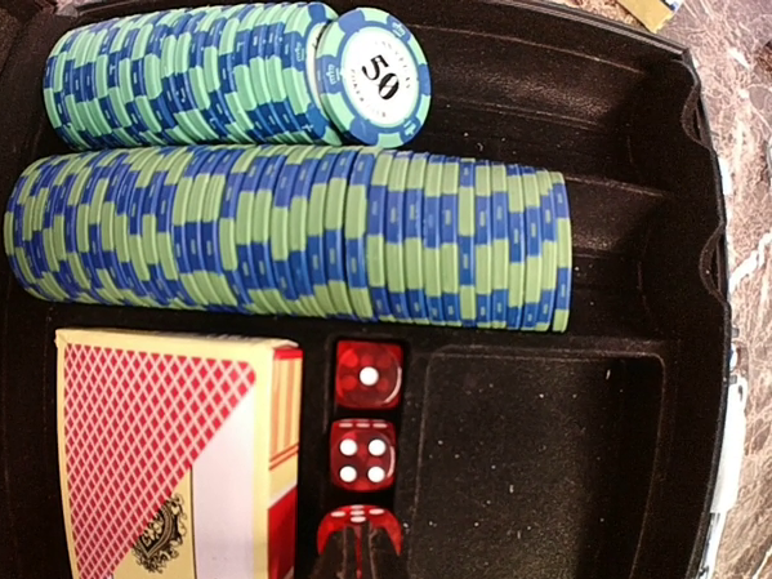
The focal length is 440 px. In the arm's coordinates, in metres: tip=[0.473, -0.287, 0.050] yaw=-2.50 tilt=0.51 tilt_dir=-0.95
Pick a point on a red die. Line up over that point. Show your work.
Red die: at (364, 444)
Spot straight below the gripper: (359, 545)
Error right in the image ≈ 0.002 m
Error up in the image ≈ 0.022 m
Image right, in the arm's axes = (cos(yaw), sin(yaw)) = (cos(-2.50), sin(-2.50)) = (-0.801, -0.598)
Image up, in the arm's axes = (-sin(yaw), cos(yaw)) = (0.598, -0.801)
Move = error right × image right + error up × image up = 0.002 × (-0.801, -0.598) + 0.022 × (0.598, -0.801) = (0.012, -0.019) m
New position = tip + move = (0.473, -0.287) + (0.012, -0.019) = (0.485, -0.306) m
Distance to move = √(0.012² + (-0.019)²) = 0.022 m
Lined up to begin with (within 0.02 m)? 0.022 ≥ 0.02, so no
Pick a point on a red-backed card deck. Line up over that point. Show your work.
Red-backed card deck: at (181, 424)
Spot straight below the gripper: (359, 545)
Error right in the image ≈ -0.038 m
Error up in the image ≈ 0.029 m
Image right, in the arm's axes = (cos(yaw), sin(yaw)) = (cos(-2.50), sin(-2.50)) = (-0.801, -0.598)
Image up, in the arm's axes = (-sin(yaw), cos(yaw)) = (0.598, -0.801)
Move = error right × image right + error up × image up = -0.038 × (-0.801, -0.598) + 0.029 × (0.598, -0.801) = (0.048, -0.001) m
New position = tip + move = (0.473, -0.287) + (0.048, -0.001) = (0.521, -0.288) m
Distance to move = √(0.048² + (-0.001)²) = 0.048 m
Lined up to begin with (within 0.02 m)? 0.048 ≥ 0.02, so no
